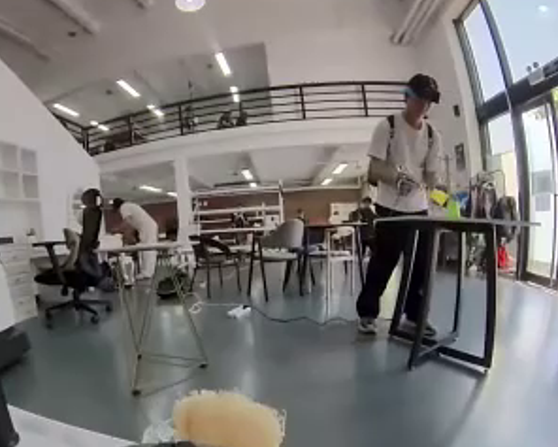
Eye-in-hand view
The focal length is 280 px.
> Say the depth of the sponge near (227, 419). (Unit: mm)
The camera is 146 mm from the sponge near (227, 419).
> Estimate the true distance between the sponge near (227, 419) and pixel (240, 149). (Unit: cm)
About 596.0 cm, straight-line.
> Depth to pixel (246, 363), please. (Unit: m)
Its depth is about 1.396 m.
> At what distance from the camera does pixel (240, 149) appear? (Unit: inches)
I'd say 230.1 in.
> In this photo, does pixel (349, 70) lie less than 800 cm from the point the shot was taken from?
yes
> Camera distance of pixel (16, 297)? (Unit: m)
Pixel (16, 297) sits about 1.729 m away.
